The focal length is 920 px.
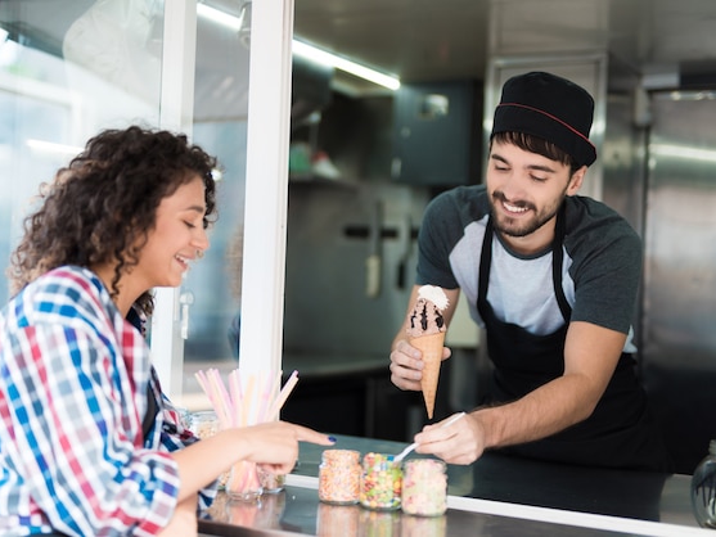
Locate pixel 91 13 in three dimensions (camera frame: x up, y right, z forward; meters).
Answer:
(0.66, -0.68, 2.36)

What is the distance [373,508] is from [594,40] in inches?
110

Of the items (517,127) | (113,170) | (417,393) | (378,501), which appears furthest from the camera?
(417,393)

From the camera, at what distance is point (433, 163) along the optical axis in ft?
16.7

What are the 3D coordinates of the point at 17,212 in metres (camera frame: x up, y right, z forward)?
(0.15, -0.90, 2.42)

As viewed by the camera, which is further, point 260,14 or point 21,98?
point 21,98

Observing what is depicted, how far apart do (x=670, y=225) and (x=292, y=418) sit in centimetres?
199

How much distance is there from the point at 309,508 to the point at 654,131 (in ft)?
10.2

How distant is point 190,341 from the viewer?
2157 millimetres

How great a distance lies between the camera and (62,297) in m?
1.28

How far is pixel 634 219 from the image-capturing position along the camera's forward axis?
427 cm

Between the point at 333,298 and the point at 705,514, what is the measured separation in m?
4.09

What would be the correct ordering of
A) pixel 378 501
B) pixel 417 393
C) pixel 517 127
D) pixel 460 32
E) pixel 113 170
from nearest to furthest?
pixel 113 170 → pixel 378 501 → pixel 517 127 → pixel 460 32 → pixel 417 393

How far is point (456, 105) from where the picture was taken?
5.00 meters

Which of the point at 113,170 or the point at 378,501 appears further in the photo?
the point at 378,501

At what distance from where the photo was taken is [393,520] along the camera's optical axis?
1.65 m

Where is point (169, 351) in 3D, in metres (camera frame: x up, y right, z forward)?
(-0.19, -0.44, 2.15)

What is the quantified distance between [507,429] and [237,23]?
3.52 feet

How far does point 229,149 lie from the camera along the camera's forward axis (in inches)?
82.2

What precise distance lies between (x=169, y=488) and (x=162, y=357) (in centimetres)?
91

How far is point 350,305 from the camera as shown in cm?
568

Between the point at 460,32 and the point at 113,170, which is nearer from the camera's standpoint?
the point at 113,170

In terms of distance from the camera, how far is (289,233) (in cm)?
567
